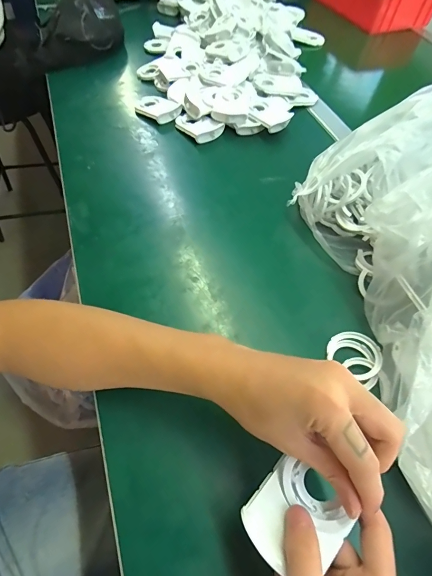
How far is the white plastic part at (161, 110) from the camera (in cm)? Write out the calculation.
Edges: (137, 101), (177, 117)
Real span ≈ 7.3 cm
Apparent span = √((177 - 137)² + (117 - 101)²) = 43 px
Focal length ≈ 330 px
Depth = focal length × real span / apparent span = 330 × 7.3 / 43 = 56.0 cm
